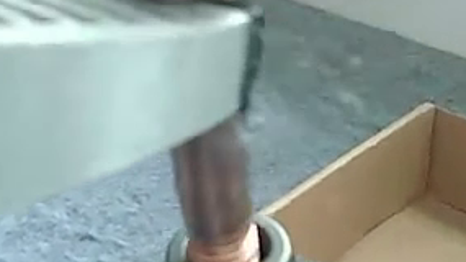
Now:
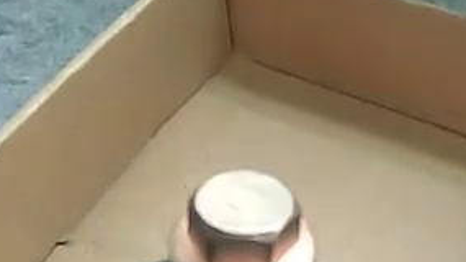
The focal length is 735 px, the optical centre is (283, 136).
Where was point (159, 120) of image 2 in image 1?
[368, 226]
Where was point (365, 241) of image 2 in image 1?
out of view
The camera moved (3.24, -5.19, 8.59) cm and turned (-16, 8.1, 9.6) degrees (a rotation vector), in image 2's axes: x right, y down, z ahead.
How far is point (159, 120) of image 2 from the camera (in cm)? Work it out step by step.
Match in image 1: (368, 226)
Lens distortion: small
Corrected for the turn = (368, 226) rotated by (16, -8.1, -9.6) degrees = (260, 13)
Parallax in y = 13 - 120 = -107 px
Pixels from centre = 13 - 136 = -123 px
Depth = (focal length · move down - pixels from centre · move ahead) / parallax = (735 · (-5.19) - (-123) · 8.59) / (-107) = (-3814.65 - (-1056.57)) / (-107) = -2758.08 / (-107) = 25.8 cm
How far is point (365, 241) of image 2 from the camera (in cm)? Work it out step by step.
Match in image 1: out of view, so can't triangulate
Estimated depth ≈ 22.6 cm
